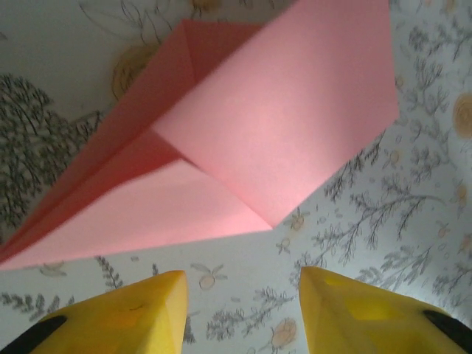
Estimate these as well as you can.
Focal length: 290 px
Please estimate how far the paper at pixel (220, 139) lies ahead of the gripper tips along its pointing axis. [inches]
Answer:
1.9
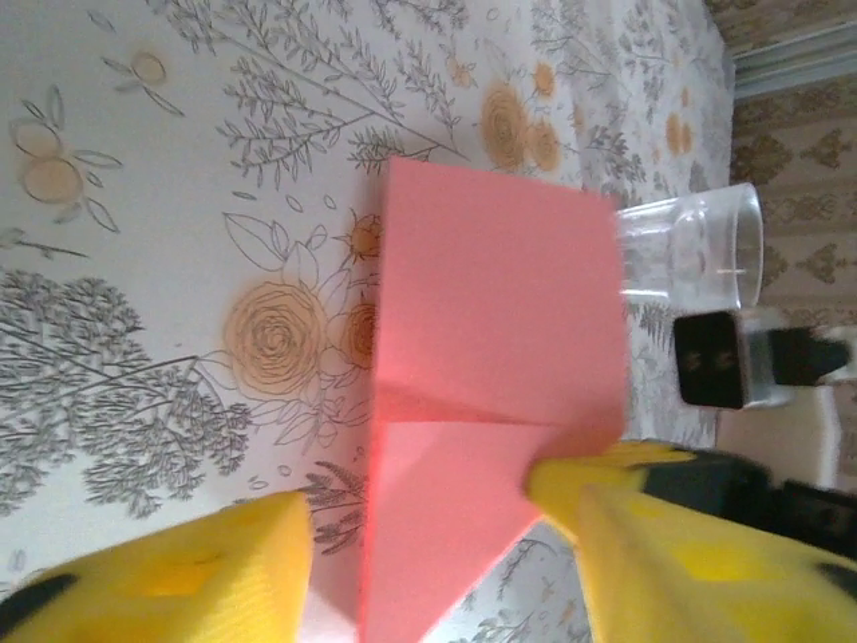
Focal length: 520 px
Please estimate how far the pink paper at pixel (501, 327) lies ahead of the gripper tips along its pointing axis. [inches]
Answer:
4.1
